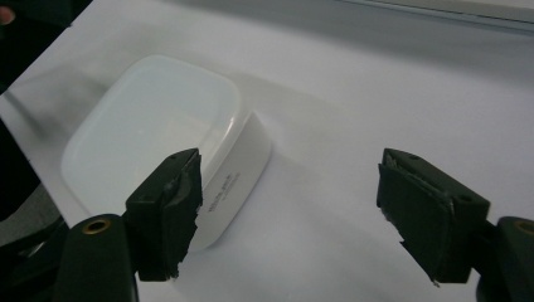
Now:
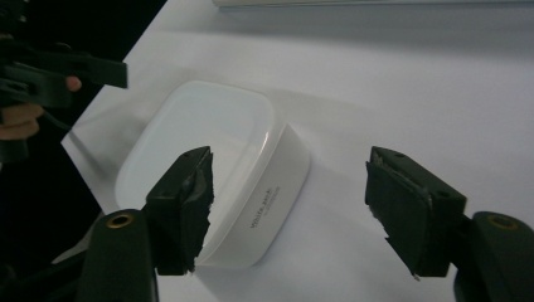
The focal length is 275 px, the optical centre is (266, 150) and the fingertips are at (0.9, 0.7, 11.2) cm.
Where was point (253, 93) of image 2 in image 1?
[220, 77]
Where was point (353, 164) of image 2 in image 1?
[316, 156]
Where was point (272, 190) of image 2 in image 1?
[232, 176]
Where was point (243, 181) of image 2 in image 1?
[204, 165]
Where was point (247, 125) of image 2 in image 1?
[212, 108]
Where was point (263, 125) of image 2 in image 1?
[228, 110]
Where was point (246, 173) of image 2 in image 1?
[207, 156]
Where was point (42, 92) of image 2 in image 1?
out of view
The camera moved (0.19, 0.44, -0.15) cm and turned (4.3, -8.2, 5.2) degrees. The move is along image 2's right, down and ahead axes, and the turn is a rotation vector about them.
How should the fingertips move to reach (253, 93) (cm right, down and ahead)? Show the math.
Same point in image 1: (220, 77)
Lens distortion: small
With the camera's turn undone = (220, 77) rotated by (-4.3, 8.2, -5.2) degrees = (255, 102)
Disparity in y = 102 - 93 = 9 px, too small to triangulate
Estimated depth ≈ 16.8 cm
Right of the camera = (x - centre x) · depth / focal length = (253 - 266) · 16.8 / 275 = -0.8 cm
Down from the camera = (y - centre y) · depth / focal length = (93 - 150) · 16.8 / 275 = -3.5 cm
From the fingertips = (right, down, depth) - fingertips = (-0.8, -3.5, 16.8) - (0.9, 0.7, 11.2) = (-1.7, -4.2, 5.6) cm
Between the fingers? no
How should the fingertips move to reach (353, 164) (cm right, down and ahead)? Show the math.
Same point in image 1: (316, 156)
Lens distortion: small
With the camera's turn undone = (316, 156) rotated by (-4.3, 8.2, -5.2) degrees = (360, 171)
Disparity in x = 360 - 353 = 7 px, too small to triangulate
Estimated depth ≈ 18.8 cm
Right of the camera = (x - centre x) · depth / focal length = (353 - 266) · 18.8 / 275 = 5.9 cm
Down from the camera = (y - centre y) · depth / focal length = (164 - 150) · 18.8 / 275 = 1.0 cm
From the fingertips = (right, down, depth) - fingertips = (5.9, 1.0, 18.8) - (0.9, 0.7, 11.2) = (5.0, 0.3, 7.6) cm
Between the fingers? no
